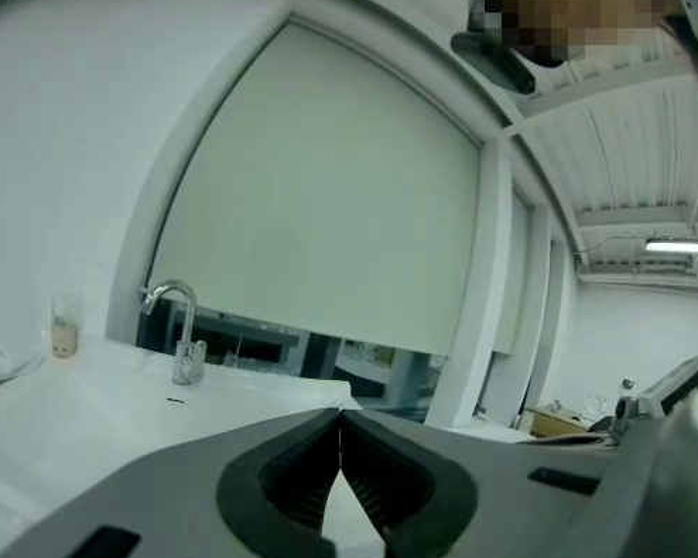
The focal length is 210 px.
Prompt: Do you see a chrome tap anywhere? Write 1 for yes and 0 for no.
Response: 1

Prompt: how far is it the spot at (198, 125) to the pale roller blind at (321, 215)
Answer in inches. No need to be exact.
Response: 23 in.

